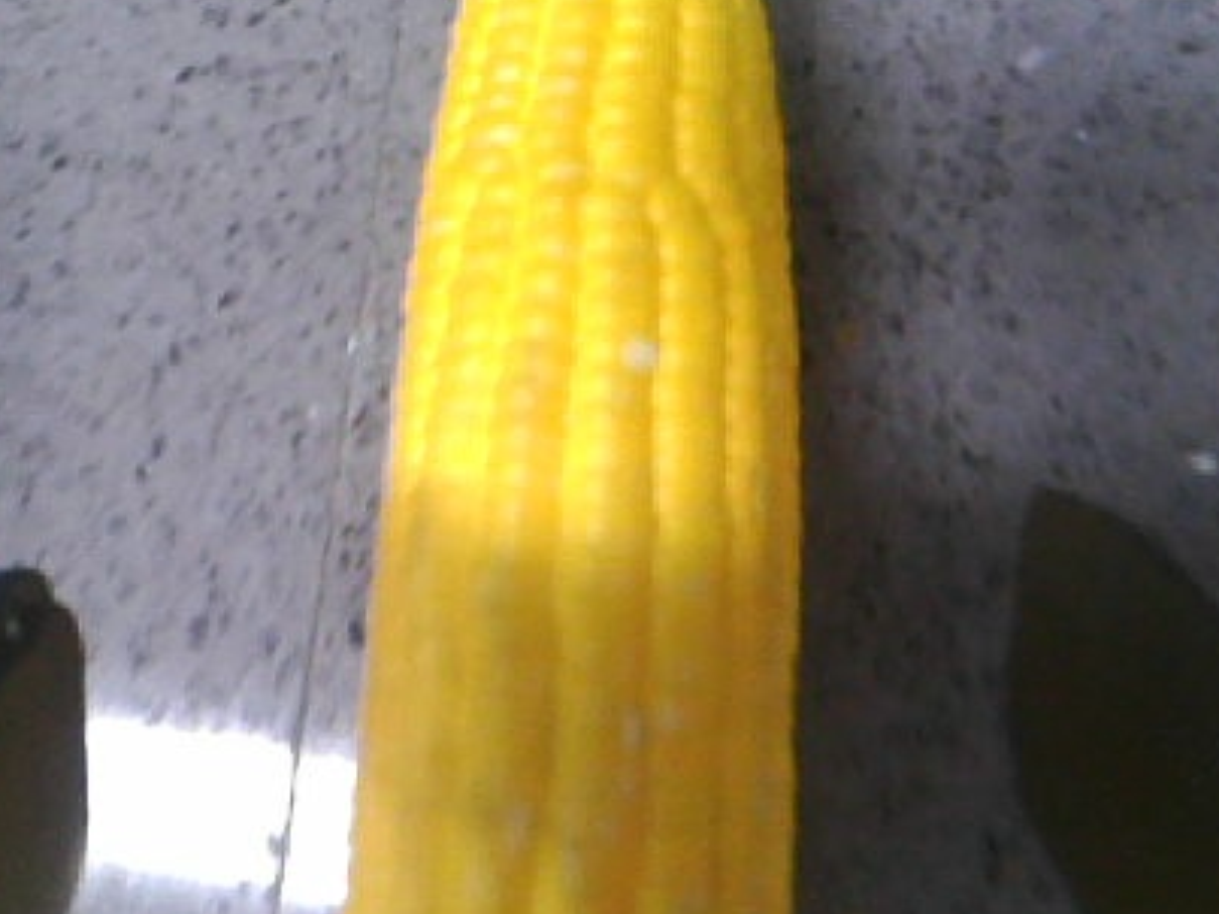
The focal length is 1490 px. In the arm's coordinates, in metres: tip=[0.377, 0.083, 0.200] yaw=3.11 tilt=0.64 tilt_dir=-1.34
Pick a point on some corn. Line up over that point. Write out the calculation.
Corn: pixel (576, 785)
Where the gripper would land: (630, 662)
Gap right in the picture ≈ -0.005 m
Gap up in the picture ≈ -0.011 m
Picture right, in the arm's axes = (cos(yaw), sin(yaw)) = (cos(3.11), sin(3.11)) = (-1.000, 0.032)
Picture up, in the arm's axes = (-sin(yaw), cos(yaw)) = (-0.032, -1.000)
Move = gap right × picture right + gap up × picture up = -0.005 × (-1.000, 0.032) + (-0.011) × (-0.032, -1.000) = (0.005, 0.011) m
Target = tip + move = (0.377, 0.083) + (0.005, 0.011) = (0.382, 0.094) m
Distance to move = √(0.005² + 0.011²) = 0.012 m
Lined up before the move (within 0.02 m)? 0.012 < 0.02, so yes
